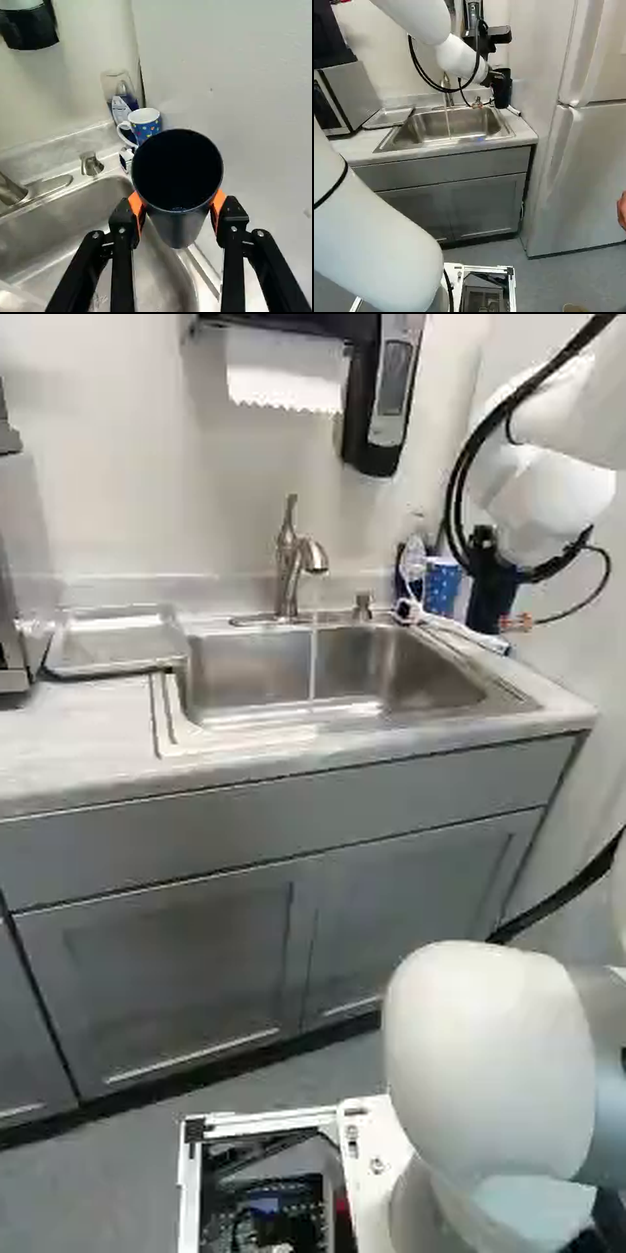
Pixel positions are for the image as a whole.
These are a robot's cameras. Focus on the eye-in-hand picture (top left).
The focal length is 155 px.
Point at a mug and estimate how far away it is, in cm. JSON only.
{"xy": [145, 124], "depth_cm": 40.6}
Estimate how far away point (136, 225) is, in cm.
13.4
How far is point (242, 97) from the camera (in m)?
0.208
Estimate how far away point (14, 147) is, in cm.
41.7
